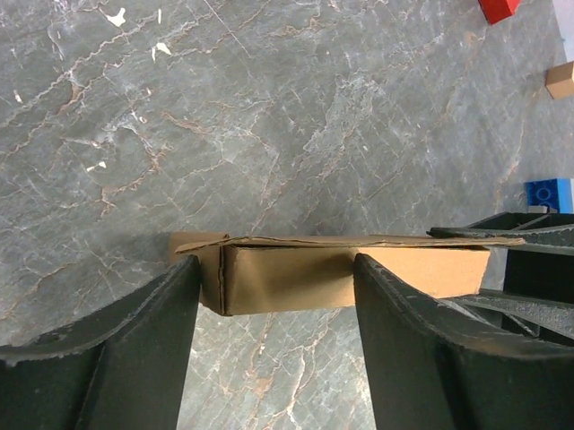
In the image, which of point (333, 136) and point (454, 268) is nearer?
point (454, 268)

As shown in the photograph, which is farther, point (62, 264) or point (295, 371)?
point (295, 371)

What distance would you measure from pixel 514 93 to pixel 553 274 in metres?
0.304

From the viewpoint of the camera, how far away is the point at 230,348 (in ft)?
0.714

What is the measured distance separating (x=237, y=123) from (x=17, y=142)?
0.111m

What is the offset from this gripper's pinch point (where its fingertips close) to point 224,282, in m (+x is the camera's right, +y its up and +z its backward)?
(-0.017, -0.004, 0.015)

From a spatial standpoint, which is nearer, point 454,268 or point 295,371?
point 454,268

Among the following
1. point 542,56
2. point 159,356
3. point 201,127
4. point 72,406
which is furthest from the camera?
point 542,56

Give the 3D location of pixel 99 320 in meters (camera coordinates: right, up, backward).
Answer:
(-0.042, -0.024, -0.085)

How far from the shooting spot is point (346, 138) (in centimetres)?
28.2

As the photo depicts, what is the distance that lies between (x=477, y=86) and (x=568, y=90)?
19.7cm

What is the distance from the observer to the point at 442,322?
0.083 m

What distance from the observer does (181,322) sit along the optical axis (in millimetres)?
115

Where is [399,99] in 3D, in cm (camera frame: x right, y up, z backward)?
(9.3, 9.5, -32.2)

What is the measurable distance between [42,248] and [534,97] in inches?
21.47

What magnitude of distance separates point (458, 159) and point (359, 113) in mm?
135

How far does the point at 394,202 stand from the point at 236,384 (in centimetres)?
18.0

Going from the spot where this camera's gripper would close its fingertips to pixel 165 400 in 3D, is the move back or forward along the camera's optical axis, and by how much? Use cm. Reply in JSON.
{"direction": "back", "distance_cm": 4.9}

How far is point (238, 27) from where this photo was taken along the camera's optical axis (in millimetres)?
234

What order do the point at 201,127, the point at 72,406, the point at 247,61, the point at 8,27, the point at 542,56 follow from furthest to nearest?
the point at 542,56
the point at 247,61
the point at 201,127
the point at 8,27
the point at 72,406

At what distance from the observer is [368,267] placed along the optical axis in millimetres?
128

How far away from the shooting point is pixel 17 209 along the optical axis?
16.3cm

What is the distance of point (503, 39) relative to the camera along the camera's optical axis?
0.444 meters

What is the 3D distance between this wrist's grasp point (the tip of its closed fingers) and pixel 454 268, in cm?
8.5

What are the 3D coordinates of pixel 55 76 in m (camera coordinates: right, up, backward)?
(-0.106, 0.064, -0.175)

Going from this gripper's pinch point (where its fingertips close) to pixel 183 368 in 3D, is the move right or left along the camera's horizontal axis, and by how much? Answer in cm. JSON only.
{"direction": "left", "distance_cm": 2.7}

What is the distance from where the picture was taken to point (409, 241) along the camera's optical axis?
17.0 cm
